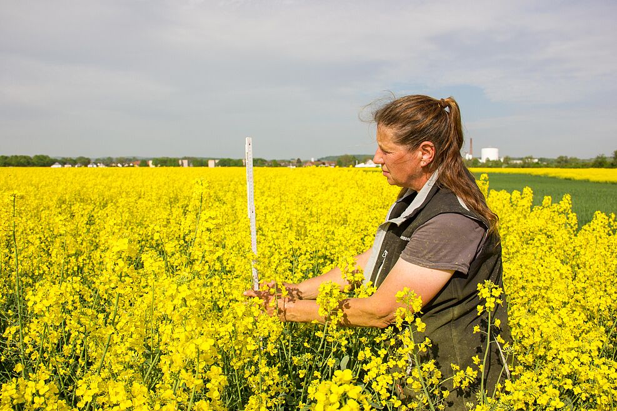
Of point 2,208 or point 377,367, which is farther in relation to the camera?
point 2,208

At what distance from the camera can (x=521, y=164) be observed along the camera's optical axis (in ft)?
190

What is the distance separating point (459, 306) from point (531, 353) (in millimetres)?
544

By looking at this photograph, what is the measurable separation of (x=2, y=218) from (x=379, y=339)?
2771 millimetres

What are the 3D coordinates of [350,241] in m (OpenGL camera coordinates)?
(0.43, -0.37, -4.44)

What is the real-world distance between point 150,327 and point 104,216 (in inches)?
184

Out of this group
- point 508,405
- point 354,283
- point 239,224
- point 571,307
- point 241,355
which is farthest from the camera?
point 239,224

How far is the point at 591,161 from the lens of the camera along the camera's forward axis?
4966cm

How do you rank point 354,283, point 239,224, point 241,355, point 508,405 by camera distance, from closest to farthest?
point 508,405
point 241,355
point 354,283
point 239,224

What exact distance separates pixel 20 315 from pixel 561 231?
5.31 meters

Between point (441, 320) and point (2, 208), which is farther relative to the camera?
point (2, 208)

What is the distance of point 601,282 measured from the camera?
368cm

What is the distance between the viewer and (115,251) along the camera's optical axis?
1683mm

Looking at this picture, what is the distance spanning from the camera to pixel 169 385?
5.24 feet

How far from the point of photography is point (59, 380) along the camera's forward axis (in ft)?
7.57

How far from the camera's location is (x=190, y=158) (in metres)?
42.1

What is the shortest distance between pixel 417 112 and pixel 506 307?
1.20 metres

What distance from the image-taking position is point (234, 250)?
3836 millimetres

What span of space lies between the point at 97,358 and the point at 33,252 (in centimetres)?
244

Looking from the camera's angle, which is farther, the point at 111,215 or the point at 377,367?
the point at 111,215

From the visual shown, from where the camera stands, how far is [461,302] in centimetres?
219

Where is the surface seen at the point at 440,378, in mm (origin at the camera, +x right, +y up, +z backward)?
(651, -853, -2143)

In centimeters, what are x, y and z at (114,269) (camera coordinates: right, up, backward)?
(-83, -27, -185)
